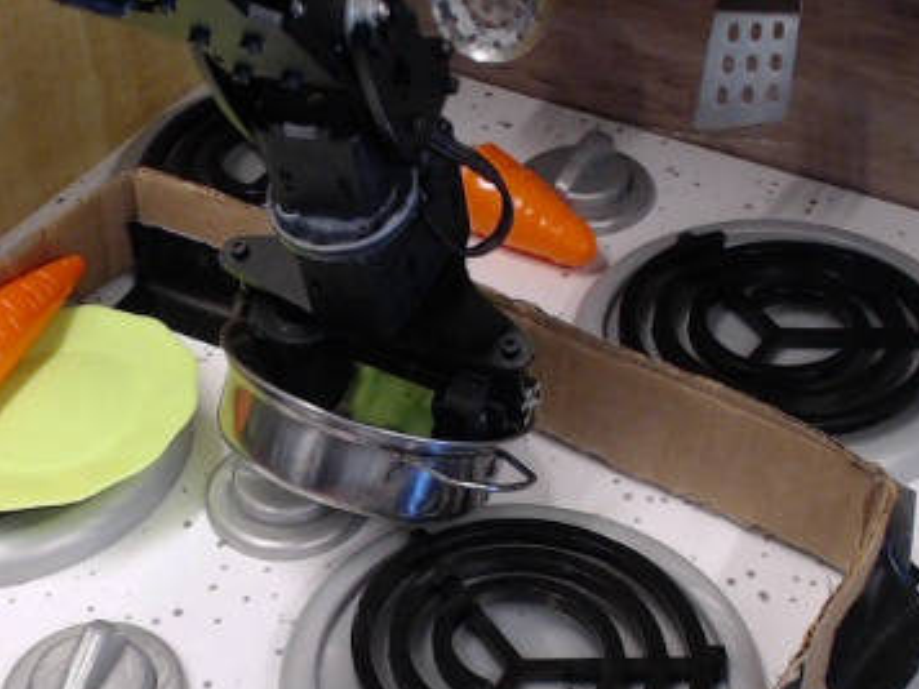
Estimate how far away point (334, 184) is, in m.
0.387
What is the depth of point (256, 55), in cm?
34.1
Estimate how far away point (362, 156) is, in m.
0.376
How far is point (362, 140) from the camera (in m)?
0.373
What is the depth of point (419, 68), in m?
0.377
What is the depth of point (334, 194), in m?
0.390
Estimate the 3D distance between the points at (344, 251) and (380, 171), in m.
0.022
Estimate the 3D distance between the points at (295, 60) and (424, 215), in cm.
9.0
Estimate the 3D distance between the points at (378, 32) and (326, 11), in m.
0.017
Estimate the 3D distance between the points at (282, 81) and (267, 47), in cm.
5.0
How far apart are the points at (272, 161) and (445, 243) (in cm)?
7.0
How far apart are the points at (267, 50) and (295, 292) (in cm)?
12.1
